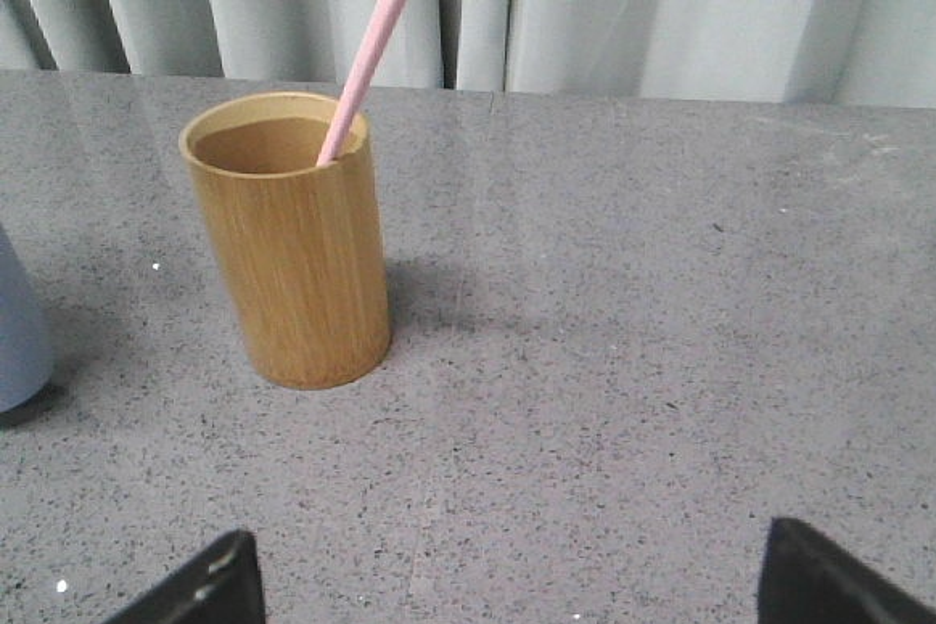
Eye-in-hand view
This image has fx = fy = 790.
Which side of the wooden cup at <295, 234>, left or right in the image, would need padding to protect it from a sideways knock against the blue cup at <26, 354>?

Left.

To stop the wooden cup at <295, 234> from being pushed sideways into the blue cup at <26, 354>, which side of the wooden cup at <295, 234> should a stopper go on, left or right, as the camera sees it?

Left.

